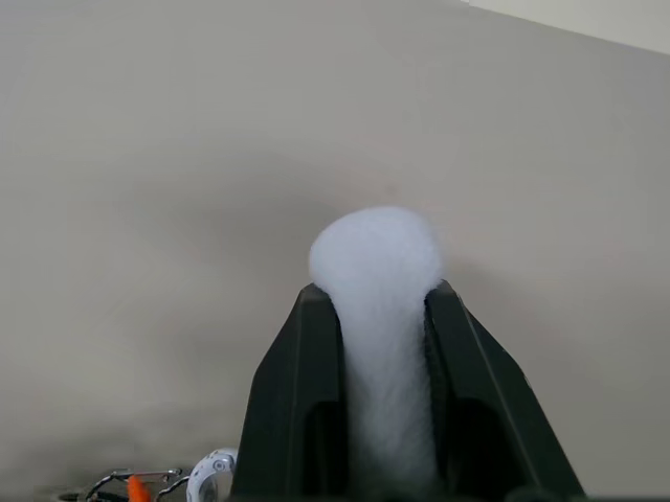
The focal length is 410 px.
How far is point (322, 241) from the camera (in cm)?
8.6
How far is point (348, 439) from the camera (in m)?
0.06
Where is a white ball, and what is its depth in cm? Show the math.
Position in the image: (376, 246)
Edges: (375, 207), (375, 477)
Size in pixels = 477 - 207 = 270 px
True size ≈ 5.1 cm
Depth = focal length * true size / size in pixels = 410 * 5.1 / 270 = 7.7 cm
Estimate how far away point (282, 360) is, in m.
0.07
